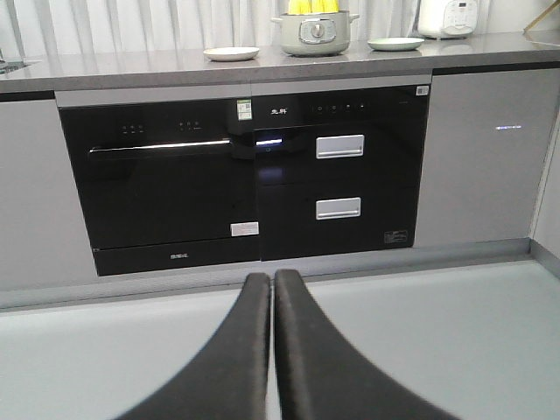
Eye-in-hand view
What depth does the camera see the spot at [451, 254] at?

5.6 ft

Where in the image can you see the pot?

[316, 35]

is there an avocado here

no

